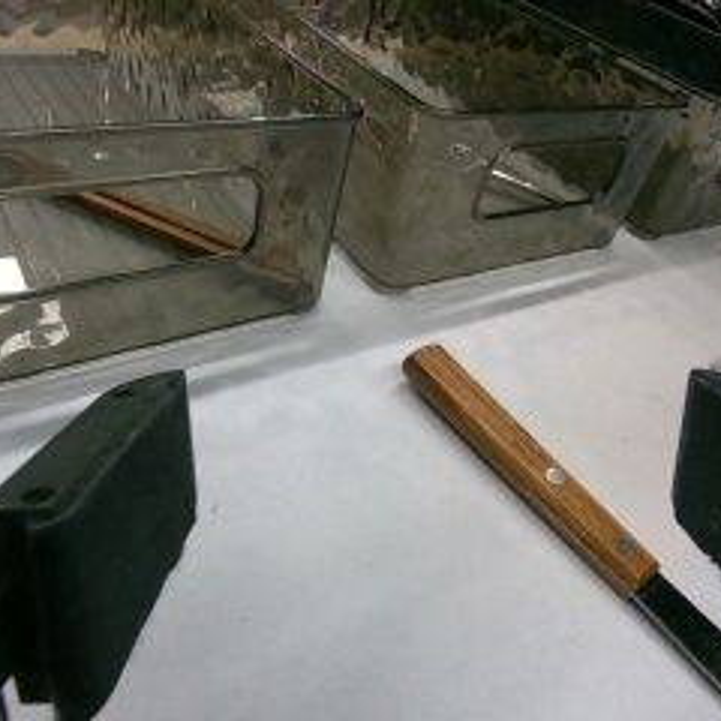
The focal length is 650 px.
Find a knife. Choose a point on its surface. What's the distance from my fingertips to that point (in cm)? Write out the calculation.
Where the fingertips would meet: pixel (439, 404), depth: about 11.4 cm
Knife: pixel (611, 551), depth: about 17.7 cm
Forward = object depth - fingertip depth = 17.7 - 11.4 = 6.3 cm
Right of the fingertips: about 5.2 cm
Down from the fingertips: about 4.4 cm
Total distance = sqrt(forward^2 + right^2 + down^2) = sqrt(6.3^2 + 5.2^2 + 4.4^2) = 9.3 cm
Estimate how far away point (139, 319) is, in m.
0.198
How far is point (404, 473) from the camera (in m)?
0.195
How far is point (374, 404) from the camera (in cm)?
21.4
